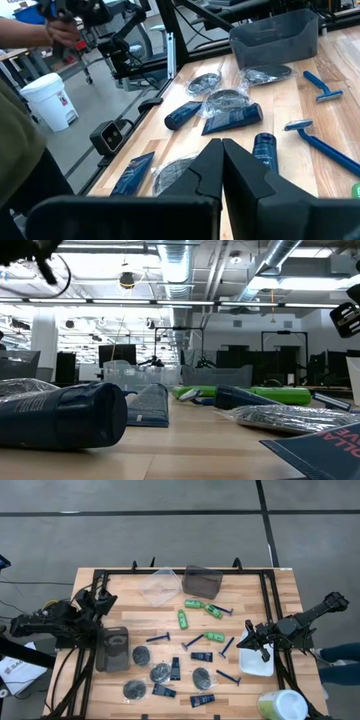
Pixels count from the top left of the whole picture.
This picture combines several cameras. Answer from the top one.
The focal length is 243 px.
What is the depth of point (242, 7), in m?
1.184
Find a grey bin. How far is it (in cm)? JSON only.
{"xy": [273, 34], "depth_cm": 67.4}
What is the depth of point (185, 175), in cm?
7.0
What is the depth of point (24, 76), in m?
3.285
